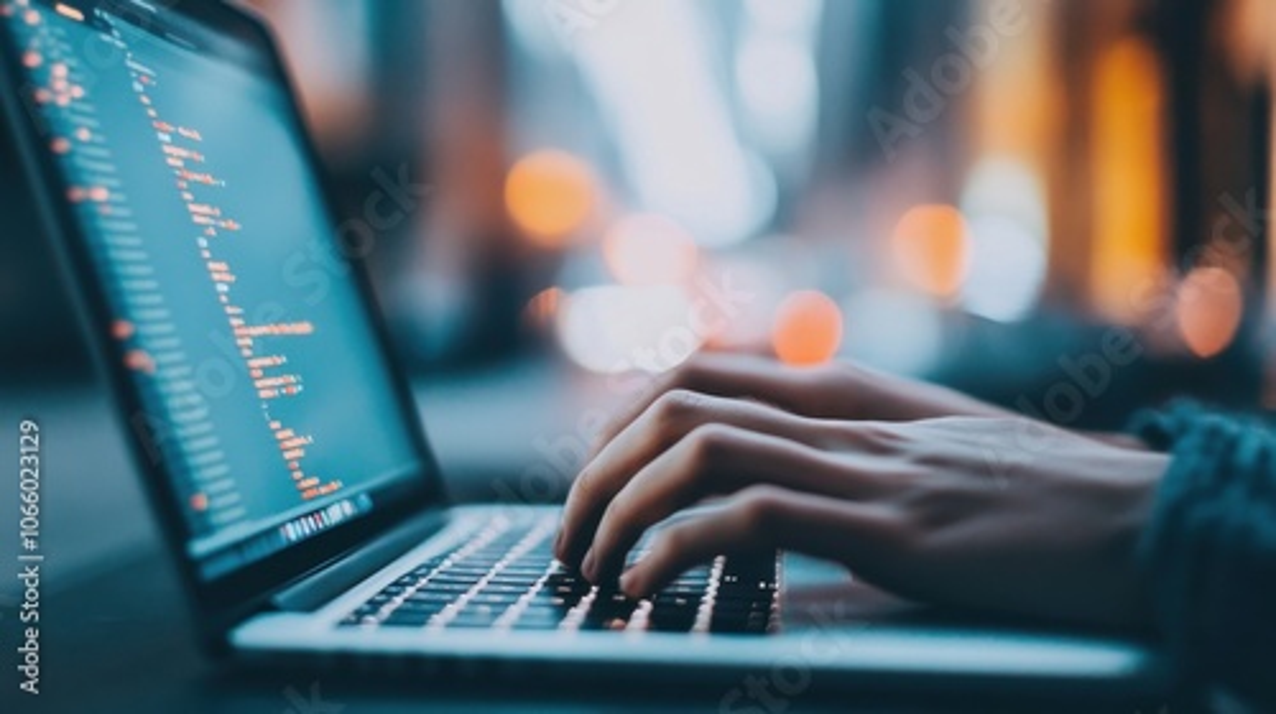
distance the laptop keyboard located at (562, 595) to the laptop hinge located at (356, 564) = 3.4 in
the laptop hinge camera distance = 24.2 in
